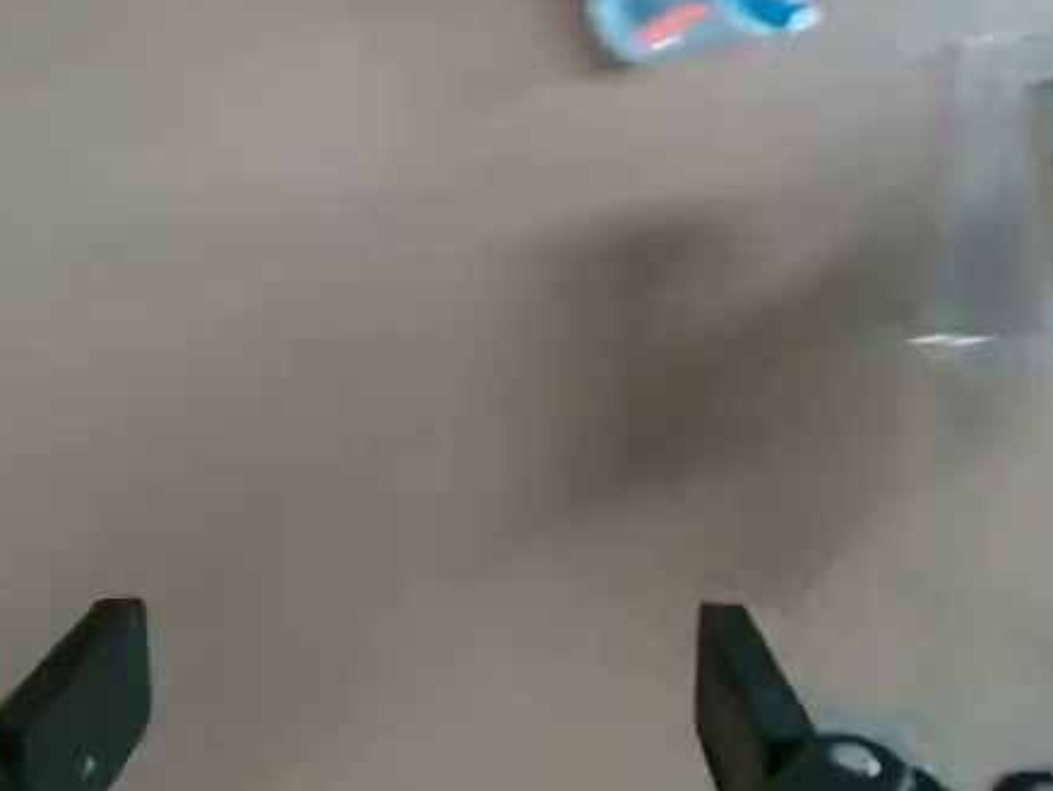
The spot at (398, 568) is 0.0in above the work surface.
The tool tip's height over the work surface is 12.0in.
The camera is 17.2in above the work surface.
